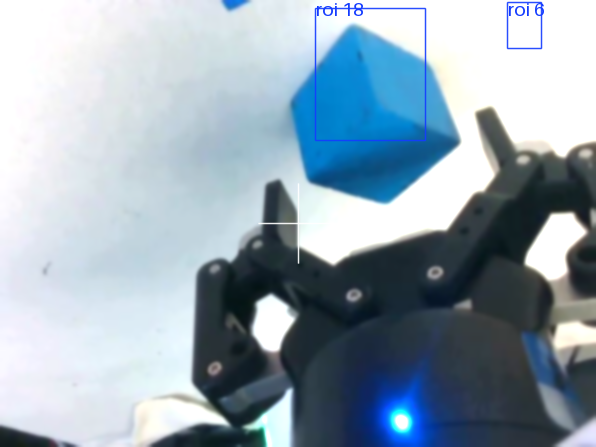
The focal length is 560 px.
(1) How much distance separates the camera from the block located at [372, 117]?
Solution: around 8.5 inches
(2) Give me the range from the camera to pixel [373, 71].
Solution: around 8.8 inches
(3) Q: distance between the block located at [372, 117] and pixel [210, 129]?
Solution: around 3.7 inches
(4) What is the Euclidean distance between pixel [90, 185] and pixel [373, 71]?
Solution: around 6.4 inches
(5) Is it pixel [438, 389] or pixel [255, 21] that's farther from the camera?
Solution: pixel [255, 21]
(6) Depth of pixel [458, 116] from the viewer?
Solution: around 11.7 inches
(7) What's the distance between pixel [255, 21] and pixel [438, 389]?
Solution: around 6.9 inches
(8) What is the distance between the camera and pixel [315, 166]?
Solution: around 9.3 inches
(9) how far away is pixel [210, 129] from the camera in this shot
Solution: around 10.9 inches
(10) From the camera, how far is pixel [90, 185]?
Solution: around 11.7 inches
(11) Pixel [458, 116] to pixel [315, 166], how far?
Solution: around 4.1 inches
